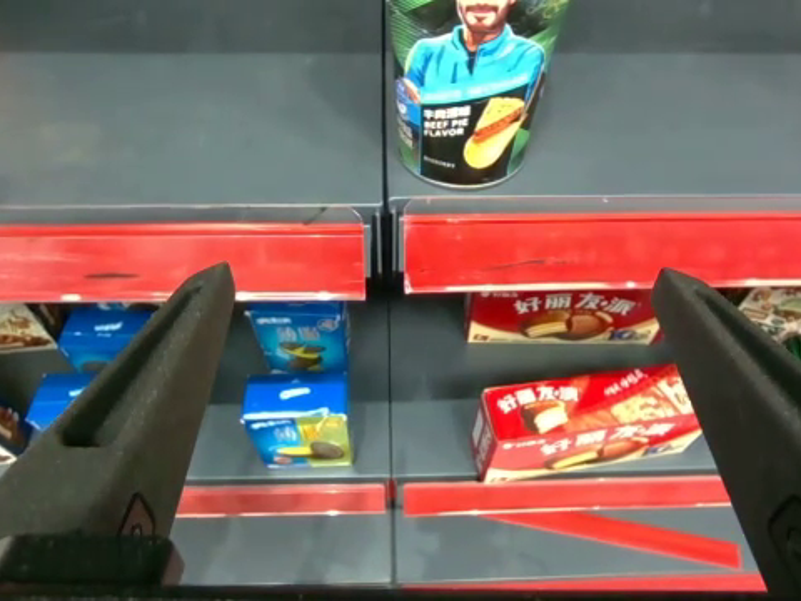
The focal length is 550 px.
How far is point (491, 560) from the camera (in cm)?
63.5
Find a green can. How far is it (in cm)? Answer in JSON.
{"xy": [471, 44], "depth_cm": 20.4}
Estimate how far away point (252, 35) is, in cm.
35.3
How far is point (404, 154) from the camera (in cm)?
26.2
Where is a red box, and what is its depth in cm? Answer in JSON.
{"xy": [583, 423], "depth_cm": 48.4}
